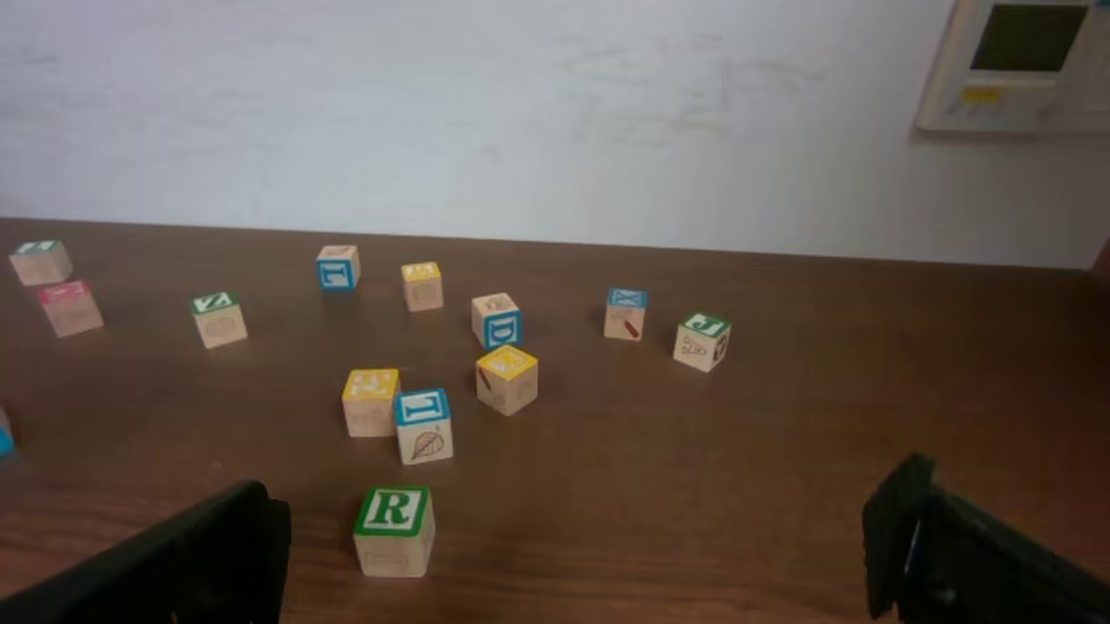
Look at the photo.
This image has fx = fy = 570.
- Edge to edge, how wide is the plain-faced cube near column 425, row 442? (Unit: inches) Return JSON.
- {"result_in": 1.2}
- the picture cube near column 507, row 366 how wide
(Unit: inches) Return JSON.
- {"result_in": 1.5}
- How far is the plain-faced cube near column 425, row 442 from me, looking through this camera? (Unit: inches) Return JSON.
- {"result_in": 12.9}
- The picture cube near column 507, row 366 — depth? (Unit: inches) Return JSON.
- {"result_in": 14.4}
